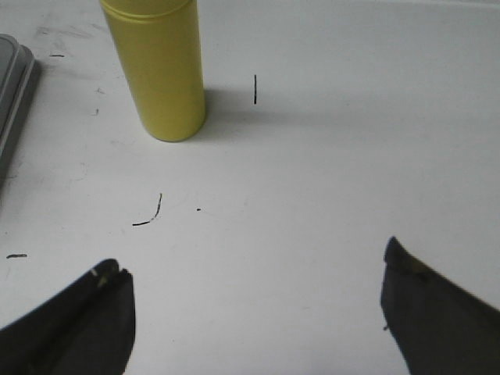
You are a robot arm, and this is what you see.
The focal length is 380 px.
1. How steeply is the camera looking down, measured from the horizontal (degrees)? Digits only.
64
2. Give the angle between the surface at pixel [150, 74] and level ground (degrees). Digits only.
88
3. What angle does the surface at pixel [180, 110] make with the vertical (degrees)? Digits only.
1
